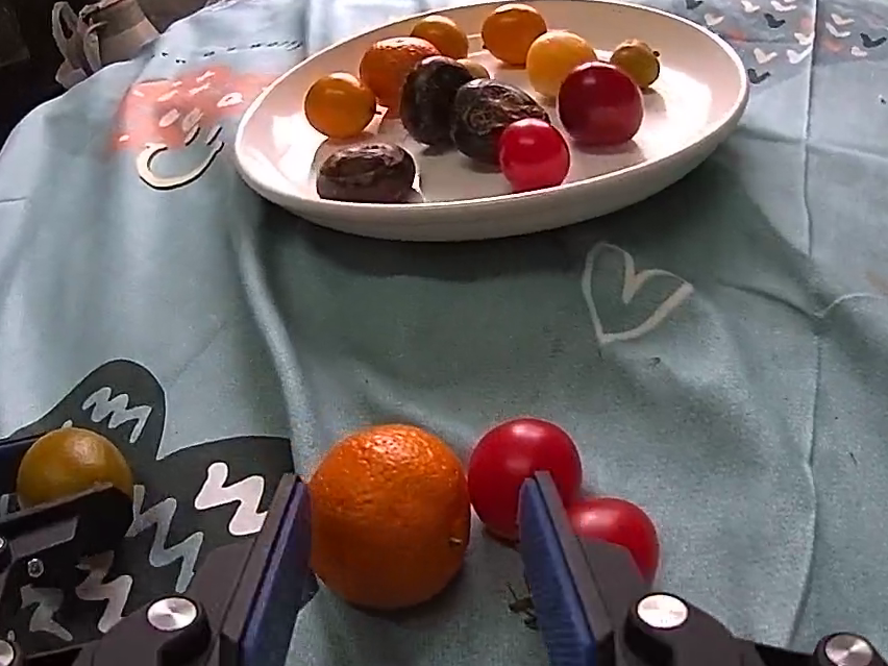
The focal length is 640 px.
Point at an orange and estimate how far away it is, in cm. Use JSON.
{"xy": [391, 494], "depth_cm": 13.7}
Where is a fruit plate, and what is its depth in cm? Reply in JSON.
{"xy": [692, 75], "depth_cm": 29.5}
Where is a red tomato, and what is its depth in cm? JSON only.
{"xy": [599, 517], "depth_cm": 13.7}
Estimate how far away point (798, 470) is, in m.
0.151
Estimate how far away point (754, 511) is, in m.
0.147
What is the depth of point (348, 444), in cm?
14.8
